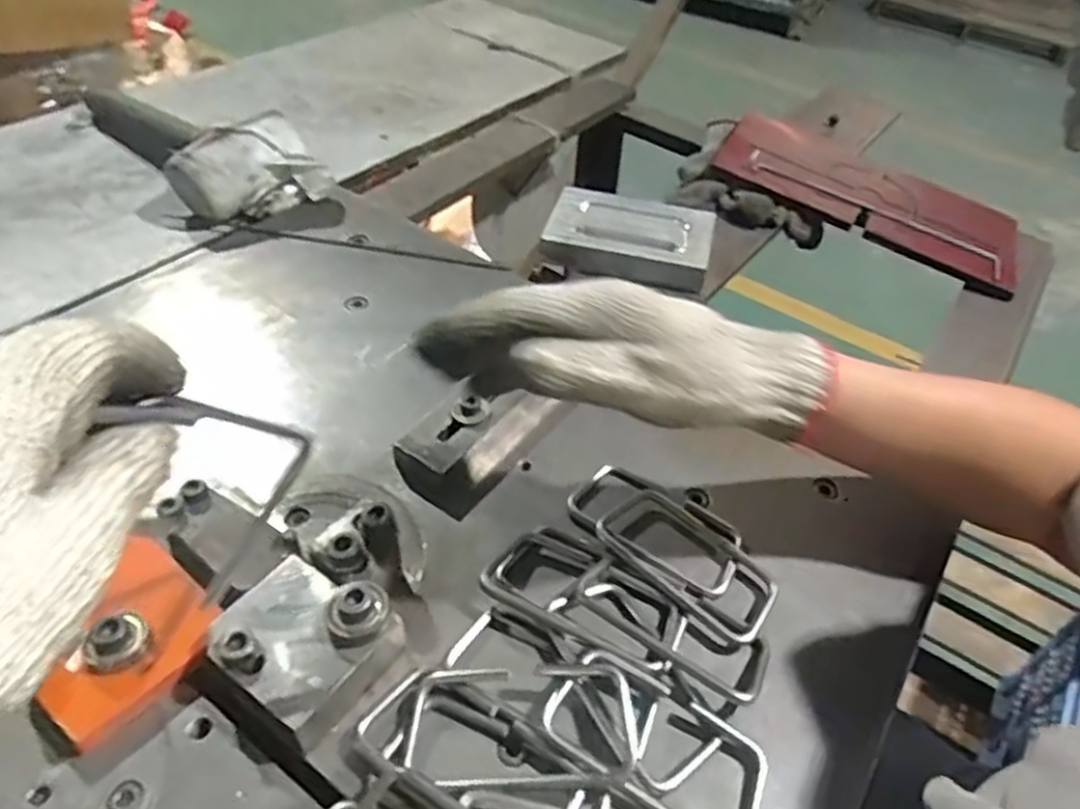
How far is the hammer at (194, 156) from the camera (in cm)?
67.6
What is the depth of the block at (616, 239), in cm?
65.9
